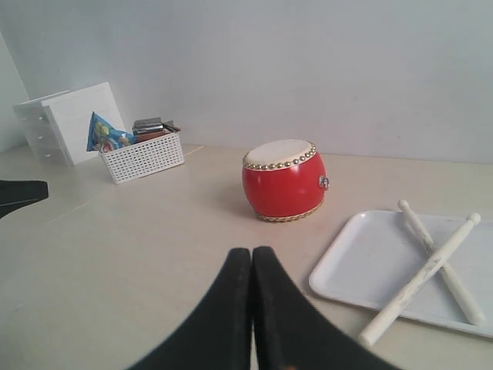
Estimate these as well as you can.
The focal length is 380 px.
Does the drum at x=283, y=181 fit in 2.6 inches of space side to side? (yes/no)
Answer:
No
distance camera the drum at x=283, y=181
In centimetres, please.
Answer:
57.6 centimetres.
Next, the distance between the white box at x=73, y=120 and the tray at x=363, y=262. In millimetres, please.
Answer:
roughly 1159 millimetres
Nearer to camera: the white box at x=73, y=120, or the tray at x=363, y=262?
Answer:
The tray, by the look of it.
